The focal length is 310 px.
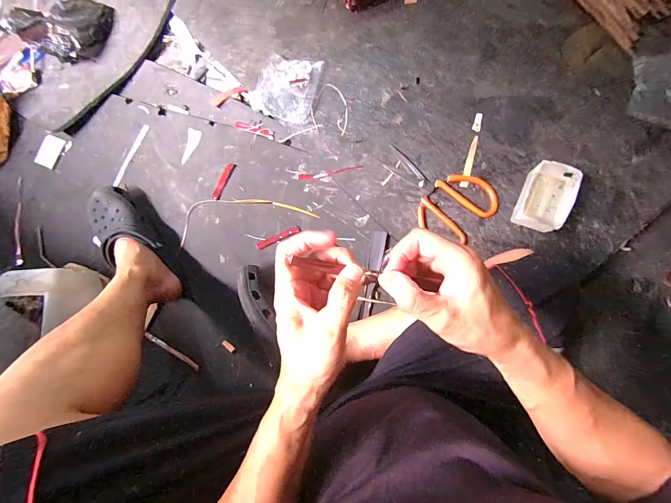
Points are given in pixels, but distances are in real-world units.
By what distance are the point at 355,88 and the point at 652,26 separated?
1.724 ft

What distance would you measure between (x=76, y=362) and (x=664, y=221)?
0.855 m

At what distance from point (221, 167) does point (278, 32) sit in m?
0.313

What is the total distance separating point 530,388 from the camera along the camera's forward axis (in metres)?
0.275

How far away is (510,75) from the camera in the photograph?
546mm

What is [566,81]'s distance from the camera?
535mm

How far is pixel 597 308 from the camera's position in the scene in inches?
20.74

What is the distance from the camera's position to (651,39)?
0.536 m

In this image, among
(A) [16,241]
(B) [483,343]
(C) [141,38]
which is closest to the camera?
(B) [483,343]

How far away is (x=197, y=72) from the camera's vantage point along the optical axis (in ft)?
2.284

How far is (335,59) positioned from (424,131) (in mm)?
234

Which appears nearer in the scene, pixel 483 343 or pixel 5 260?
pixel 483 343

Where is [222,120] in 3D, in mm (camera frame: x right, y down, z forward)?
(-237, -274, 644)

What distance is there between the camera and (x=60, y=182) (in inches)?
27.07

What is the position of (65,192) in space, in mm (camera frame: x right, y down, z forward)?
(-593, -130, 678)

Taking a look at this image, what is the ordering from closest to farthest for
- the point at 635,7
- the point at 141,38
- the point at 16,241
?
1. the point at 635,7
2. the point at 16,241
3. the point at 141,38

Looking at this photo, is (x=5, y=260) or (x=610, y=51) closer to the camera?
(x=610, y=51)

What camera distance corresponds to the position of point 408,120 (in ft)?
1.919

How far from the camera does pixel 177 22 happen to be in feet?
2.373

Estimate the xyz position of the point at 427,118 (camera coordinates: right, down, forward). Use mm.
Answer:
(174, -251, 577)

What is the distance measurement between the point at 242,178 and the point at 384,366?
441mm

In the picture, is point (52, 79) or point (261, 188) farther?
point (52, 79)

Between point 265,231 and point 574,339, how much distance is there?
0.594 m
